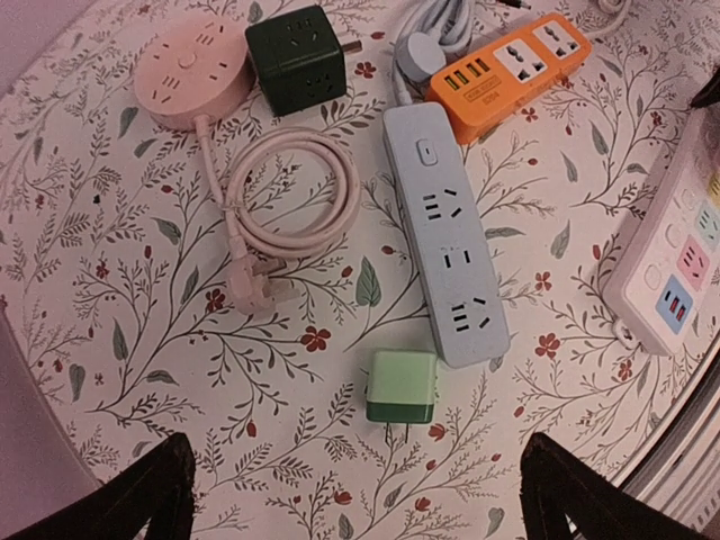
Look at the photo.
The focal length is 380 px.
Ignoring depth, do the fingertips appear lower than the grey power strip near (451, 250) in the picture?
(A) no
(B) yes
B
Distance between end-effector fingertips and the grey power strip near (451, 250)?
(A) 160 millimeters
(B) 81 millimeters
A
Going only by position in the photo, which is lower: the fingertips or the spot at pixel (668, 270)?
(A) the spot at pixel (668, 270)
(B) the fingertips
B
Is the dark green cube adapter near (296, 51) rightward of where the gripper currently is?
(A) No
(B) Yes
A
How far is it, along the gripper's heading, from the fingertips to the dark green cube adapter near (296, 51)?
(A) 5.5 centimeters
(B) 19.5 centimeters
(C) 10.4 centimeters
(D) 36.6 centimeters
B
